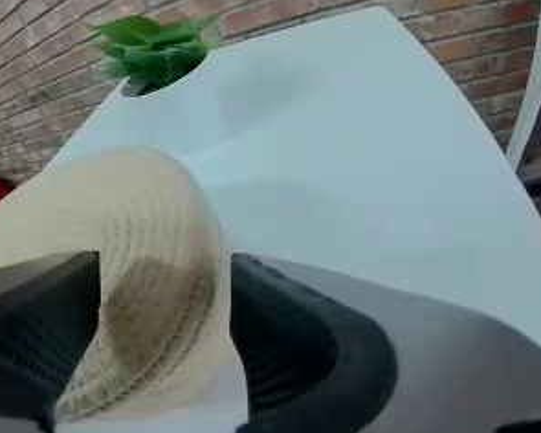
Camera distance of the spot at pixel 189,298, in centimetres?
Maybe 10.4 cm.
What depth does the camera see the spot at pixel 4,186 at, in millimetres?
1034 mm or so.
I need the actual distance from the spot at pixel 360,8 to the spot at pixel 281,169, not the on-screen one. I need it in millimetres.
434 mm or so.
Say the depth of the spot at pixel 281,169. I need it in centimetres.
It's 26.9 cm away.
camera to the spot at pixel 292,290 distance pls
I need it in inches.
Somewhere near 3.2 in.
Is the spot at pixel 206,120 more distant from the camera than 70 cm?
No
